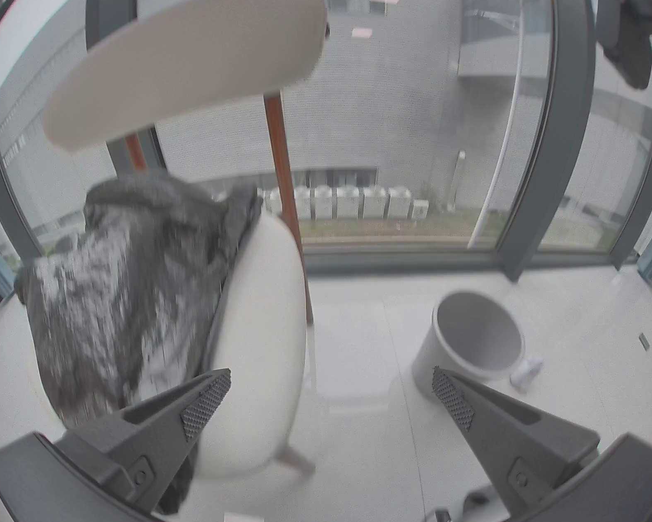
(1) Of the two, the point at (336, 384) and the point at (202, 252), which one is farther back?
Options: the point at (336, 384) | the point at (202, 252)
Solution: the point at (336, 384)
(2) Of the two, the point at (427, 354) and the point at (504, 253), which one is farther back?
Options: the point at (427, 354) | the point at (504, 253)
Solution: the point at (504, 253)
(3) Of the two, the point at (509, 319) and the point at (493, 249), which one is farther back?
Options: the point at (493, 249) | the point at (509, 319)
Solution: the point at (493, 249)
